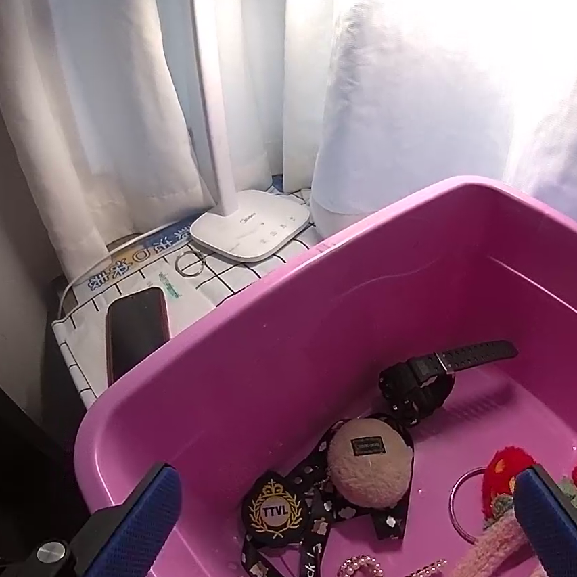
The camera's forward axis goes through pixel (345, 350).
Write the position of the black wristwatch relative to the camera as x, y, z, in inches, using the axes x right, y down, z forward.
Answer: (2.2, 1.0, 13.0)
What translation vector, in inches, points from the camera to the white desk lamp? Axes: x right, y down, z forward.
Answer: (-5.1, -6.2, 20.9)
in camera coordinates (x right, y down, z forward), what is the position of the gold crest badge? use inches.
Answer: (-2.3, 5.1, 12.4)
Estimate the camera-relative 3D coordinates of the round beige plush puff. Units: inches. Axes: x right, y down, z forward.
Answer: (0.6, 3.3, 11.9)
